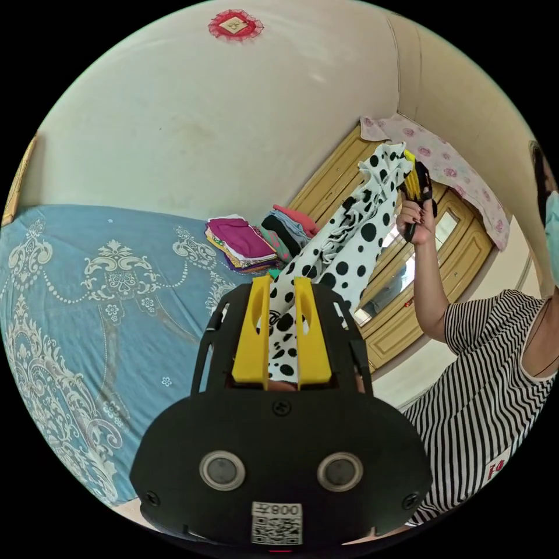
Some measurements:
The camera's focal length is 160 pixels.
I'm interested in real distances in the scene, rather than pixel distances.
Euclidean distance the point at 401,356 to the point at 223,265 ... 232.6 cm
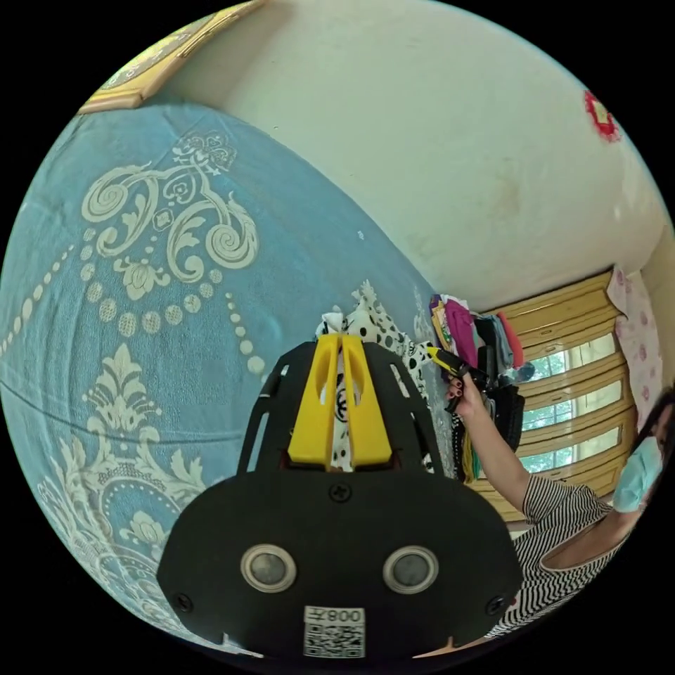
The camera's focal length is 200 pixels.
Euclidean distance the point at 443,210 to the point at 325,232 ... 63.0 cm
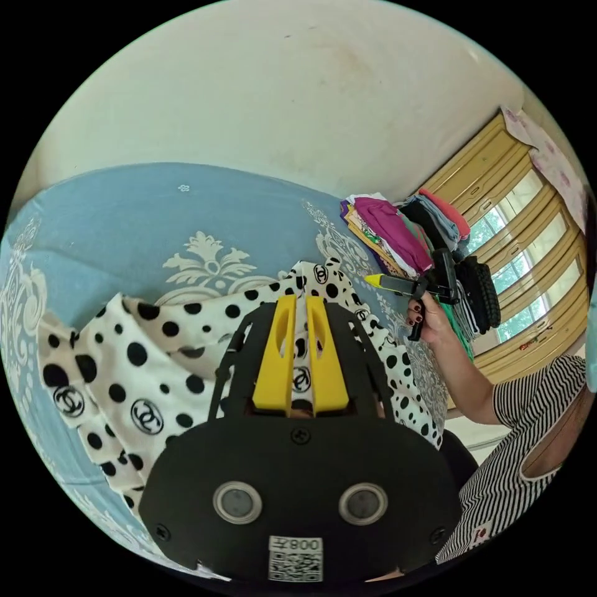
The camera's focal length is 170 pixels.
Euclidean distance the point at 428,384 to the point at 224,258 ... 79.8 cm
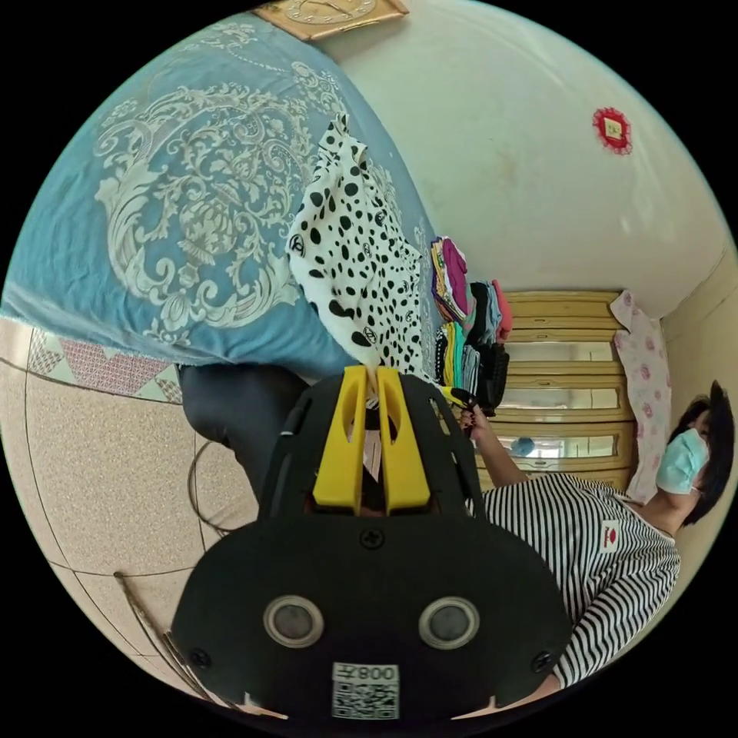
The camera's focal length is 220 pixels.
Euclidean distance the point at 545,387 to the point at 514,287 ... 117.3 cm
